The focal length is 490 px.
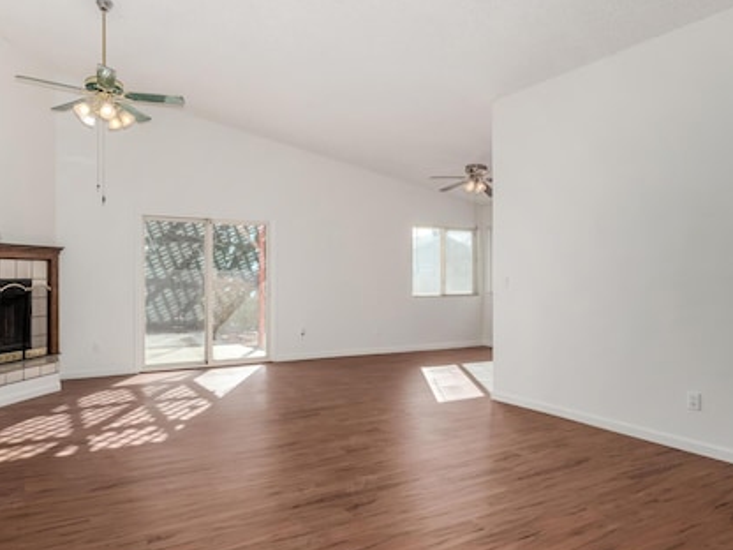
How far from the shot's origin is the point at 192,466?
3.02 m

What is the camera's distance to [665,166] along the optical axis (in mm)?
3853

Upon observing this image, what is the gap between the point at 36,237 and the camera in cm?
500

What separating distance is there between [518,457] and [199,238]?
4.75 meters

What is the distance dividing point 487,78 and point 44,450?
4.67 meters

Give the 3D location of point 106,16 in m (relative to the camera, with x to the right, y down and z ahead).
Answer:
(-2.29, -2.26, 4.00)

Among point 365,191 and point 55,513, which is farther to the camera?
point 365,191

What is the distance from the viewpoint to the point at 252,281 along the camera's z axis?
22.7 feet

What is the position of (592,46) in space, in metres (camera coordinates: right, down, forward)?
(1.69, -1.75, 3.97)

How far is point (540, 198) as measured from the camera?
465cm

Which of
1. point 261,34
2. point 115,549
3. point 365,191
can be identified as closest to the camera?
point 115,549

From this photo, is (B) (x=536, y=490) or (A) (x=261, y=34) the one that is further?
(A) (x=261, y=34)

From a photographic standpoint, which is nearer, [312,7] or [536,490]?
[536,490]

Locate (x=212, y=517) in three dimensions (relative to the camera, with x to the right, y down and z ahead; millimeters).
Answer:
(-792, 1227, 2393)

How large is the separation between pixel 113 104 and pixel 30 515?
2743mm

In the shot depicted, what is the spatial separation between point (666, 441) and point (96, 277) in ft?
19.1

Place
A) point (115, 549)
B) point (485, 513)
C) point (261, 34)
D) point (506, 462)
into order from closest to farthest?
point (115, 549)
point (485, 513)
point (506, 462)
point (261, 34)

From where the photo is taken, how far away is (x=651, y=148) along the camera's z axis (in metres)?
3.93

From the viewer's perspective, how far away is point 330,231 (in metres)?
7.53

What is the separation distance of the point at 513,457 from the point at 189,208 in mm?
4882

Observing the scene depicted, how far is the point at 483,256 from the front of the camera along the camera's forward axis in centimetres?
934

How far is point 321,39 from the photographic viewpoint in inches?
159

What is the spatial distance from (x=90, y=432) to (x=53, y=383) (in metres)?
1.65
